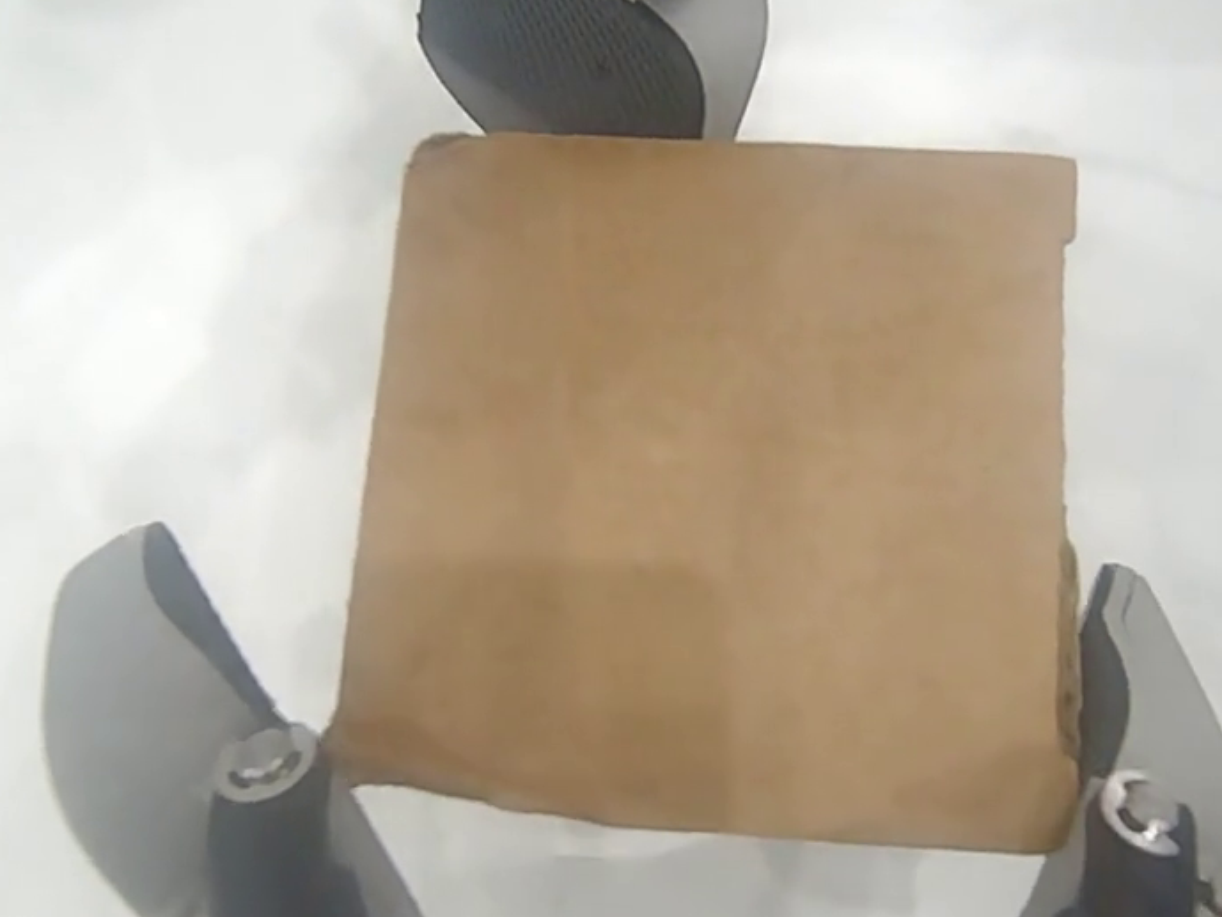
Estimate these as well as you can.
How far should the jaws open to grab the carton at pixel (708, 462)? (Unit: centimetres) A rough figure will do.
8 centimetres
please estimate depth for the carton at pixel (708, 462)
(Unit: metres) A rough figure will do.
0.10 metres
